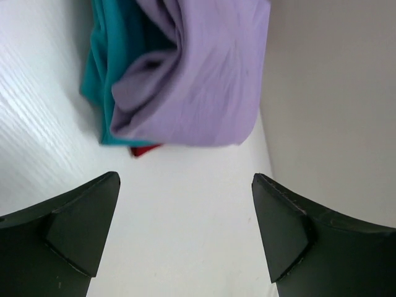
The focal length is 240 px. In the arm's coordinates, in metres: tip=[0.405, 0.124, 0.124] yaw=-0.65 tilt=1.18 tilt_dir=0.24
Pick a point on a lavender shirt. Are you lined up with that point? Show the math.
Lavender shirt: pixel (198, 80)
Going straight down, the gripper lands at: (81, 164)
Offset right in the image ~ 0.061 m
Offset up in the image ~ 0.073 m
Image right, in the arm's axes = (cos(yaw), sin(yaw)) = (cos(-0.65), sin(-0.65)) = (0.796, -0.605)
Image up, in the arm's axes = (-sin(yaw), cos(yaw)) = (0.605, 0.796)
Move = offset right * image right + offset up * image up = 0.061 * (0.796, -0.605) + 0.073 * (0.605, 0.796) = (0.093, 0.021) m
Target = tip + move = (0.405, 0.124) + (0.093, 0.021) = (0.498, 0.145) m
Distance to move = sqrt(0.093**2 + 0.021**2) = 0.095 m
Lined up (within 0.02 m)? 0.095 >= 0.02, so no
